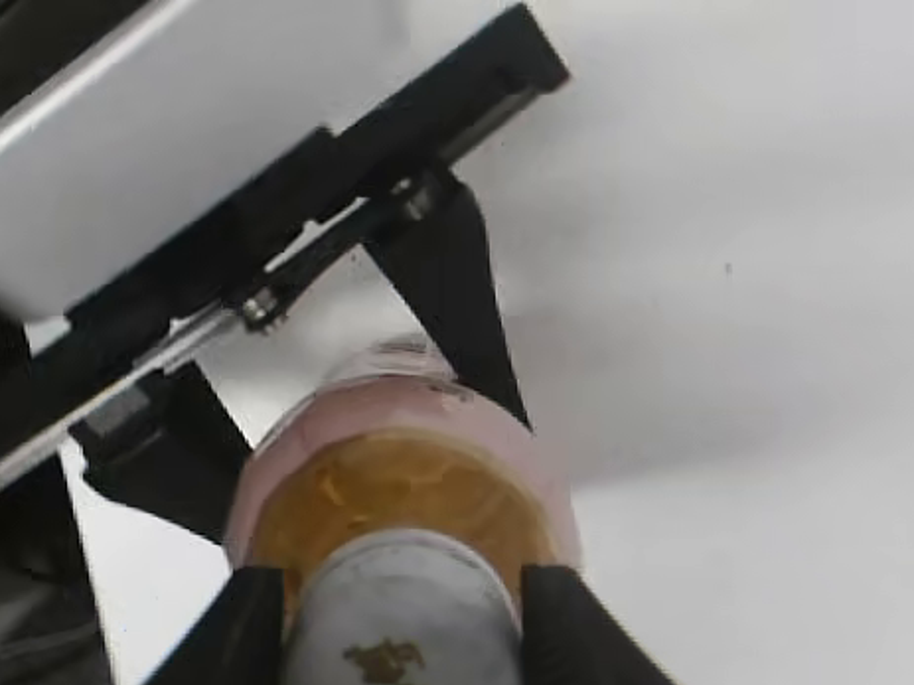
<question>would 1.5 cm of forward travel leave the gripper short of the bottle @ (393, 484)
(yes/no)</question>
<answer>yes</answer>
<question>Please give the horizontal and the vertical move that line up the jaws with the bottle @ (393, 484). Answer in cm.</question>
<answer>0.1 cm left, 0.6 cm up</answer>
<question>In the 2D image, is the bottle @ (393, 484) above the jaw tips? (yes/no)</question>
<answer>yes</answer>
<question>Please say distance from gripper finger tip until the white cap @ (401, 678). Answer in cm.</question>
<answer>1.2 cm</answer>
